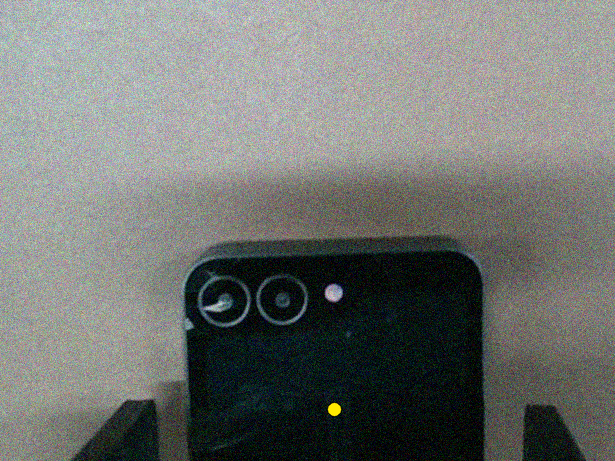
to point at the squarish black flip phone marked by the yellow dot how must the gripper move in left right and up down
0.0 cm left and 1.3 cm up
